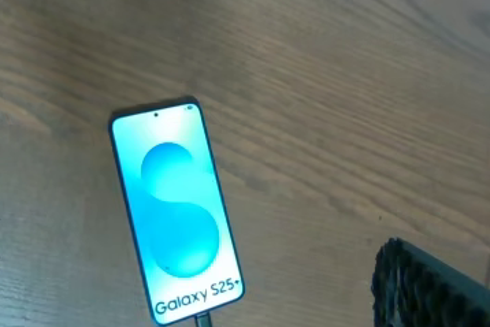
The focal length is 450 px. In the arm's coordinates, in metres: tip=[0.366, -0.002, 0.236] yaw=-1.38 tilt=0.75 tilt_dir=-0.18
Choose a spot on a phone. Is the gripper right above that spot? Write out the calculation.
Phone: pixel (173, 196)
Spot straight below the gripper: (72, 228)
Gap right in the picture ≈ 0.072 m
Gap up in the picture ≈ 0.023 m
Picture right, in the arm's axes = (cos(yaw), sin(yaw)) = (cos(-1.38), sin(-1.38)) = (0.190, -0.982)
Picture up, in the arm's axes = (-sin(yaw), cos(yaw)) = (0.982, 0.190)
Move = gap right · picture right + gap up · picture up = 0.072 · (0.190, -0.982) + 0.023 · (0.982, 0.190) = (0.036, -0.066) m
Goal = tip + move = (0.366, -0.002) + (0.036, -0.066) = (0.402, -0.068) m
Distance to move = √(0.036² + (-0.066)²) = 0.075 m
Lined up (within 0.02 m)? 0.075 ≥ 0.02, so no
